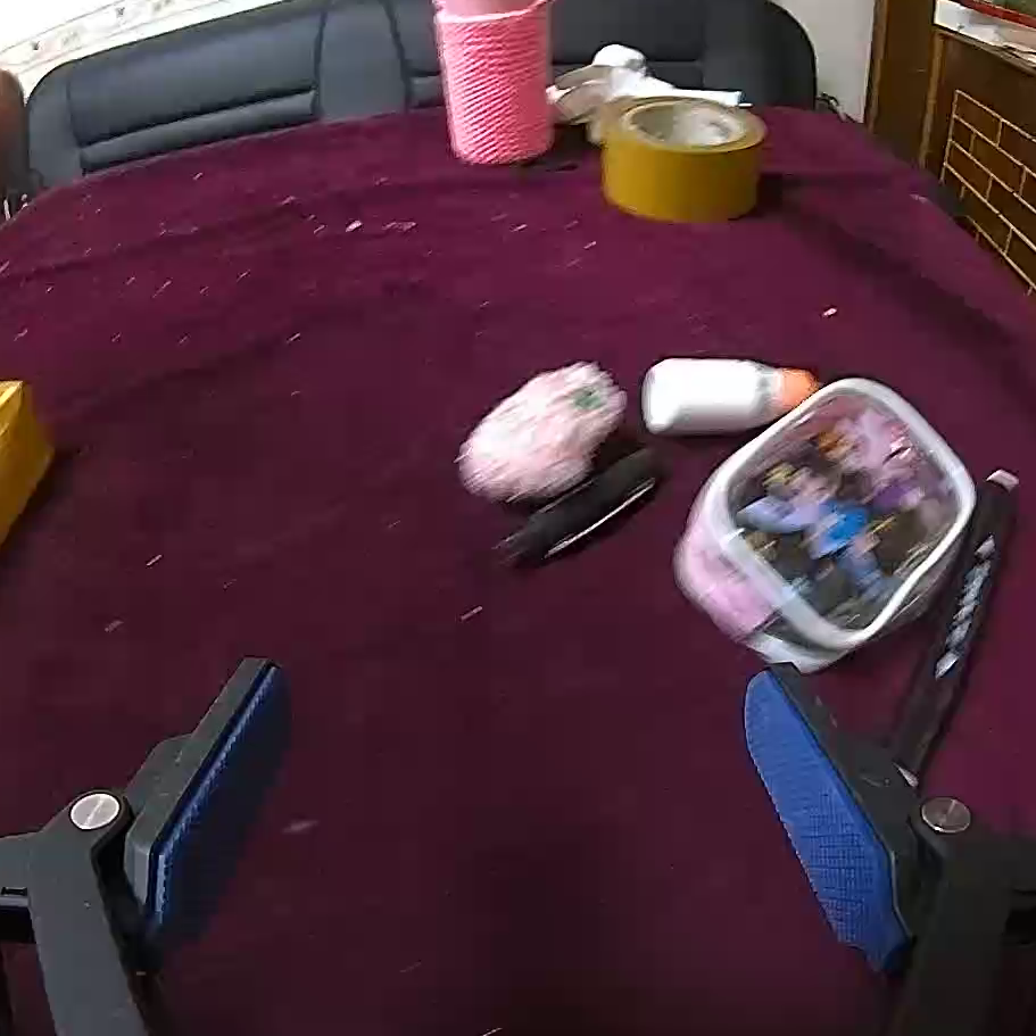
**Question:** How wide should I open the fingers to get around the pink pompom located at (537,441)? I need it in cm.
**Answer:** 6.1 cm

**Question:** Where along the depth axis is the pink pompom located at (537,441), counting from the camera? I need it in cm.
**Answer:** 22.6 cm

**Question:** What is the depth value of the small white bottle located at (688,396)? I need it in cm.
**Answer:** 24.9 cm

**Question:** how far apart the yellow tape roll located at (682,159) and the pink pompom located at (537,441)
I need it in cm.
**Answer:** 25.2 cm

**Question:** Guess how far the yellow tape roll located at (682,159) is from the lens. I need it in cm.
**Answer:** 37.8 cm

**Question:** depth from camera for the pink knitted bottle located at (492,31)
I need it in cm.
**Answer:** 41.5 cm

